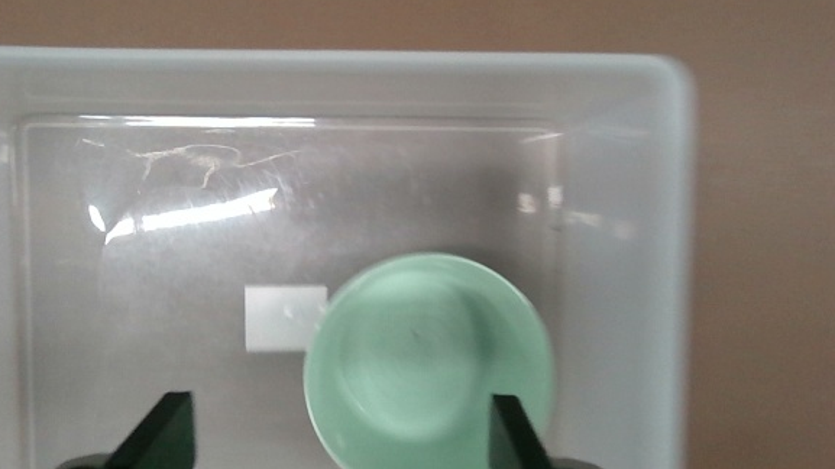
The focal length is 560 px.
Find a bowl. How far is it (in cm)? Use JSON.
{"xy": [427, 368], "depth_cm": 31.6}
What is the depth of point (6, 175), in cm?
29.2
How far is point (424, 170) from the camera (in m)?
0.31
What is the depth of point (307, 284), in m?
0.31
